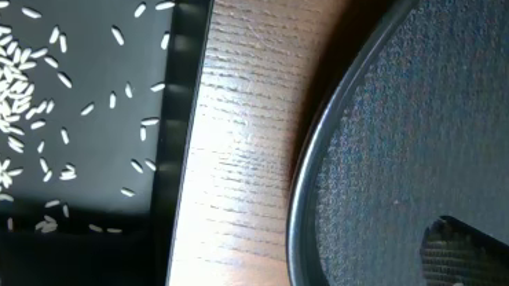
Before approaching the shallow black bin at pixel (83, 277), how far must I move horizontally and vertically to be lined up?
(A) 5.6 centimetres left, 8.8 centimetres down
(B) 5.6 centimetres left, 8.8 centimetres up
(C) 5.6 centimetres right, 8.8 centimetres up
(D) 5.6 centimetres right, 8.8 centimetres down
A
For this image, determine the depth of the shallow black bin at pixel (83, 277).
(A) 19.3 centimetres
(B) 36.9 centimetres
A
